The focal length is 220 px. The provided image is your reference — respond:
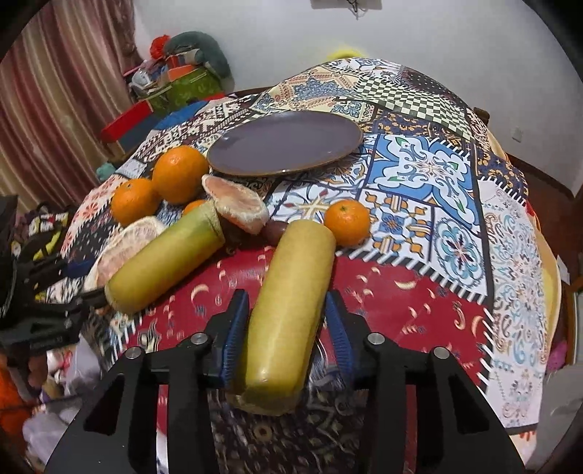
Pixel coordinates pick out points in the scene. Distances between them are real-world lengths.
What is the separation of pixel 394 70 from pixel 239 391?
67.9 centimetres

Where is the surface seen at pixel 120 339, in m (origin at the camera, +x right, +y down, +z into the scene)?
(-0.134, 0.080, 0.135)

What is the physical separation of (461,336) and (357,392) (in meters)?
0.08

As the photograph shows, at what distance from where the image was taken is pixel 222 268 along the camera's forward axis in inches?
6.31

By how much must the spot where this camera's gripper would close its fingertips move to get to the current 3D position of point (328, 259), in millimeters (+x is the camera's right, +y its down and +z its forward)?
(25, -26, 2)

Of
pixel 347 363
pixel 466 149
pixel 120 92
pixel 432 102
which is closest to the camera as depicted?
pixel 347 363

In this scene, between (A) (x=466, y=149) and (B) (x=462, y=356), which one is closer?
(B) (x=462, y=356)

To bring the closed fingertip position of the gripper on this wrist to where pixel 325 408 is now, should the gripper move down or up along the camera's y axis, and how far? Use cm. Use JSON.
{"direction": "down", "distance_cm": 4.6}

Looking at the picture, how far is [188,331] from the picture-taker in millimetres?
133

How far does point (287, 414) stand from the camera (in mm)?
90

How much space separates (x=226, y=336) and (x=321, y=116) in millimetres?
319

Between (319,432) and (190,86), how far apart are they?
5.733 feet

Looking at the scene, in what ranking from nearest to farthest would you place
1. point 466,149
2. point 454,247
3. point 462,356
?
1. point 462,356
2. point 454,247
3. point 466,149

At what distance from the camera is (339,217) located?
0.480 ft

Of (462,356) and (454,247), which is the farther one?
(454,247)

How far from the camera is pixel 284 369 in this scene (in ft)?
0.28

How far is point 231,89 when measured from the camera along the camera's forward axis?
1473mm

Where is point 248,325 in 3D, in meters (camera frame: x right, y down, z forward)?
(-0.018, 0.041, 0.104)

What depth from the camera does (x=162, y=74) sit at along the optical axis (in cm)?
109.1

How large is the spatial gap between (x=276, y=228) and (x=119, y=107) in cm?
190.3

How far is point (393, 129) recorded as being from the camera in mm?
265

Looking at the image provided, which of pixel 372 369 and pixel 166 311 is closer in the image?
pixel 372 369

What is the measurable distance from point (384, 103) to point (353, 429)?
43.4cm

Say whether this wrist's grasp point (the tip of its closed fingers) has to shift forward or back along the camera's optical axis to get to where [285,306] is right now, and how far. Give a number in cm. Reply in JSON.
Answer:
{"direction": "back", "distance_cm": 2.5}

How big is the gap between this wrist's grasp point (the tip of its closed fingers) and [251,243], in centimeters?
6.2

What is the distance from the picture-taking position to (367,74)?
16.40 inches

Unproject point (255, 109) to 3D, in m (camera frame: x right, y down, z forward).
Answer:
(-0.060, -0.266, 0.398)
